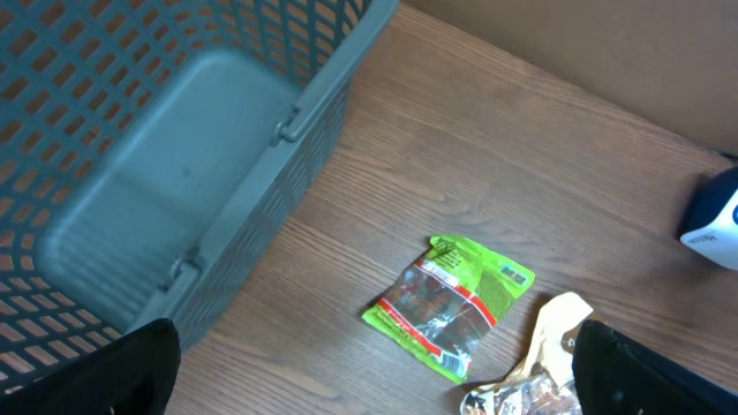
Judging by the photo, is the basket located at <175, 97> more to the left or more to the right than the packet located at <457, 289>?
left
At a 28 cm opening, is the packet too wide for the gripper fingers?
No.
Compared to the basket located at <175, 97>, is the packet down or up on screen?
down
